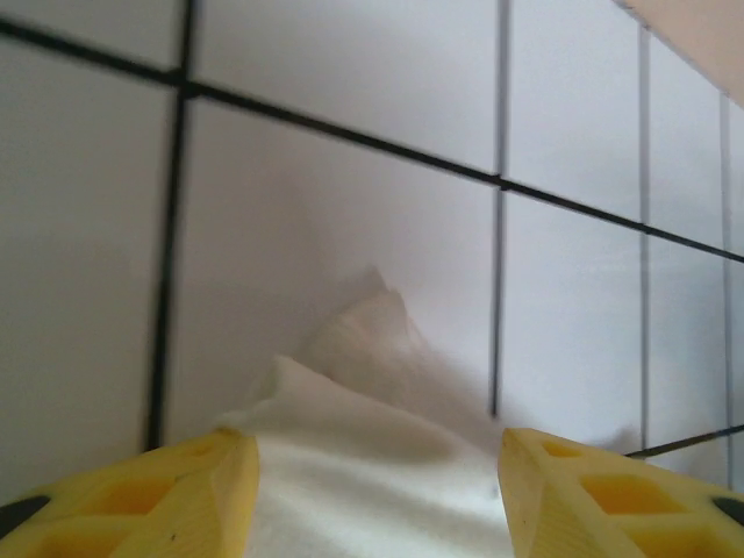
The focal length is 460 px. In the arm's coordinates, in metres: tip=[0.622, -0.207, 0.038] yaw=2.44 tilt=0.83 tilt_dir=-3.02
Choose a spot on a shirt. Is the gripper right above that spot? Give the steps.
Shirt: at (349, 384)
Going straight down, the gripper lands at: (329, 433)
Gap right in the picture ≈ 0.007 m
Gap up in the picture ≈ 0.011 m
Picture right, in the arm's axes = (cos(yaw), sin(yaw)) = (cos(2.44), sin(2.44)) = (-0.764, 0.645)
Picture up, in the arm's axes = (-sin(yaw), cos(yaw)) = (-0.645, -0.764)
Move = gap right × picture right + gap up × picture up = 0.007 × (-0.764, 0.645) + 0.011 × (-0.645, -0.764) = (-0.012, -0.004) m
Target = tip + move = (0.622, -0.207) + (-0.012, -0.004) = (0.610, -0.211) m
Distance to move = √((-0.012)² + (-0.004)²) = 0.013 m
Lined up (within 0.02 m)? 0.013 < 0.02, so yes
